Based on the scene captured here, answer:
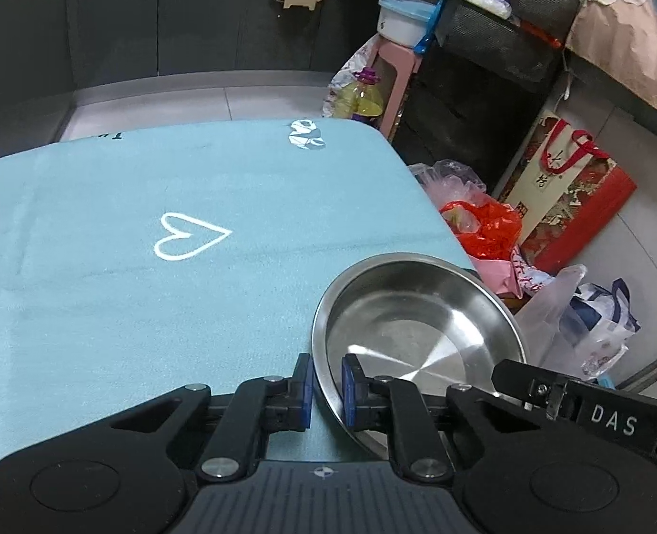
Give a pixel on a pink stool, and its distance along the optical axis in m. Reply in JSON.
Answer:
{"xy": [401, 58], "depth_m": 0.950}

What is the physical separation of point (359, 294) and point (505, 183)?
965 millimetres

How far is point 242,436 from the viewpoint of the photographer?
0.229 ft

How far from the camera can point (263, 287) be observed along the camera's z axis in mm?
204

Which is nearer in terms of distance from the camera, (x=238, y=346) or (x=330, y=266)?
(x=238, y=346)

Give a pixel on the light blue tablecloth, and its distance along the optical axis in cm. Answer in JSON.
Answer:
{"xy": [133, 270], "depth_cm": 19.2}

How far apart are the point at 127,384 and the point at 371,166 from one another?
0.252m

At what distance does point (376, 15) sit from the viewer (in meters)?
1.307

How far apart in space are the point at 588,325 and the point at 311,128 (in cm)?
70.1

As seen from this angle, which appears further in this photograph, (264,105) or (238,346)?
(264,105)

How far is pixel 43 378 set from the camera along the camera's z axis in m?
0.137

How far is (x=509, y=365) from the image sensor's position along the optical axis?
15.4 centimetres

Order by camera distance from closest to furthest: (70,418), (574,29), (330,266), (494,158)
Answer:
(70,418) < (330,266) < (574,29) < (494,158)

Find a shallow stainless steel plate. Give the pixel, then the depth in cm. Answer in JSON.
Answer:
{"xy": [419, 323], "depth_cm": 20.6}

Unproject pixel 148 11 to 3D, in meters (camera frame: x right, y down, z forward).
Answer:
(-0.701, -1.023, 1.009)

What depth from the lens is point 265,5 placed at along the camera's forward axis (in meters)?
1.158

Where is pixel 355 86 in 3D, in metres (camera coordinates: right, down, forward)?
(0.087, -0.585, 1.052)

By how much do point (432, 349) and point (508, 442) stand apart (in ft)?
0.452

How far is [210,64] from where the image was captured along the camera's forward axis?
1313 millimetres

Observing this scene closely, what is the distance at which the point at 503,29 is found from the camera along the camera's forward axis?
592 mm
